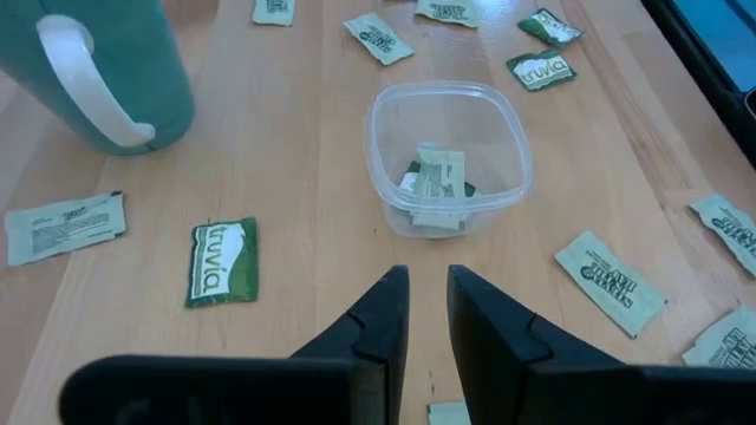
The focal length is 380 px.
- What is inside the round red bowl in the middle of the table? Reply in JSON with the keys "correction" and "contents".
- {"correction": "The container is clear plastic and squarish with rounded corners, not a round red bowl", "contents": "small sachets"}
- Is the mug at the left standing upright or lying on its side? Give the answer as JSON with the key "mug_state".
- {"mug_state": "upright"}
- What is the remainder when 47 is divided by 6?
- The remainder is 5, since 6 times 7 is 42.
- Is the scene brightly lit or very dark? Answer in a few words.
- Brightly lit
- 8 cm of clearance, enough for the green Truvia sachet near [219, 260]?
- Yes
